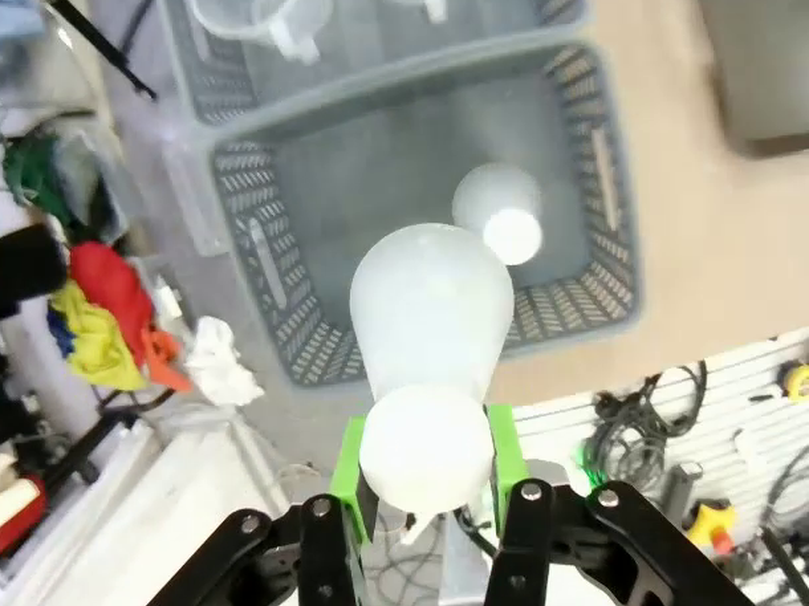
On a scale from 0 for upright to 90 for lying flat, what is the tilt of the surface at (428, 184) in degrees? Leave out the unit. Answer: 88
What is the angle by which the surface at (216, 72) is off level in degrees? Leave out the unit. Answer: 88
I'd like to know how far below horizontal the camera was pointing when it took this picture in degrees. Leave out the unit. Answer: 68
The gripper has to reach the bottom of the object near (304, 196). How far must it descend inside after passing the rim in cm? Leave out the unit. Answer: 11.7
